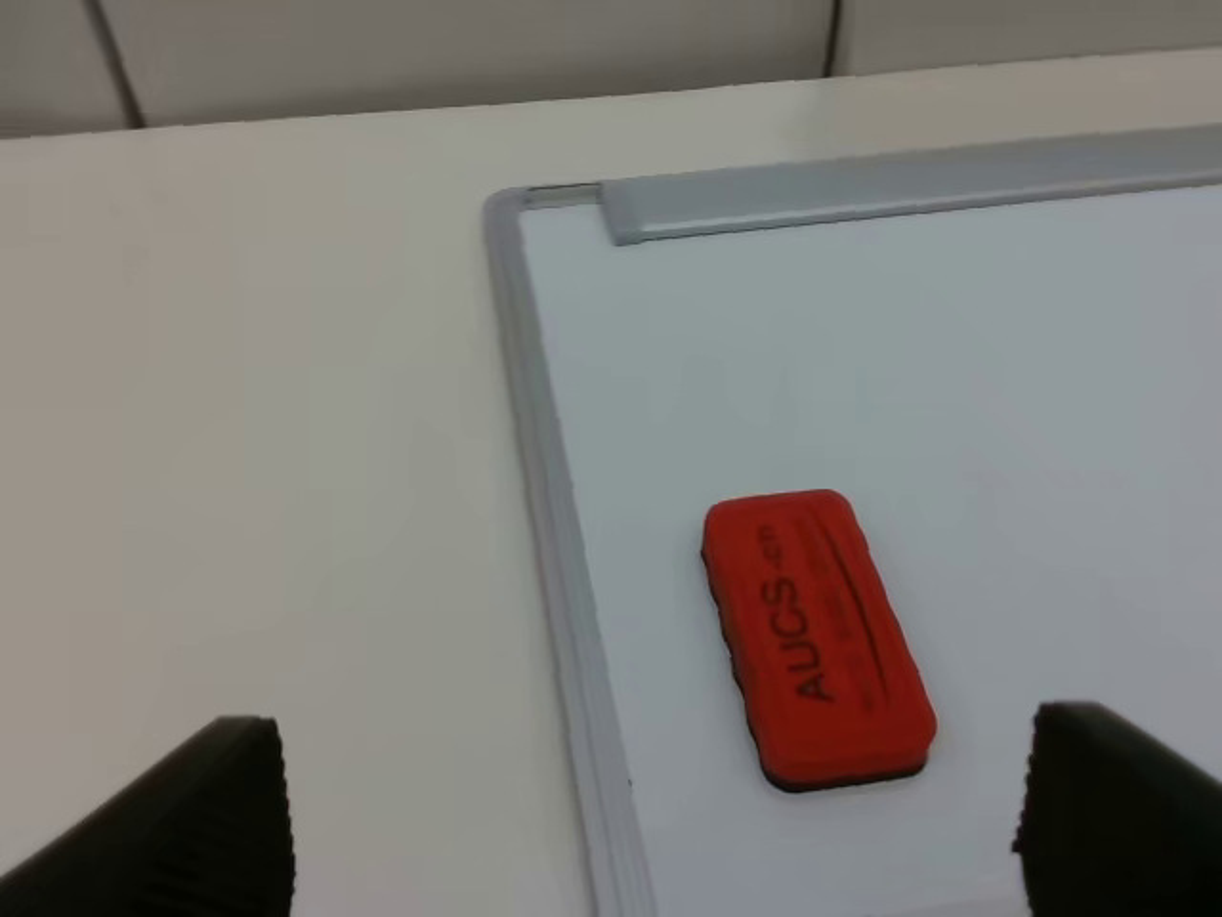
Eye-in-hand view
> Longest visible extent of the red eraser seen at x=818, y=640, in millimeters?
110 mm.
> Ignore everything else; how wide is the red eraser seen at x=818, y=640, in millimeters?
58 mm.
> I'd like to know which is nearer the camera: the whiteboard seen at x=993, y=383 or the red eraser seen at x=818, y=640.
The red eraser.
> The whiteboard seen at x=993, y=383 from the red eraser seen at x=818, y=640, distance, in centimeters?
17.1 cm.
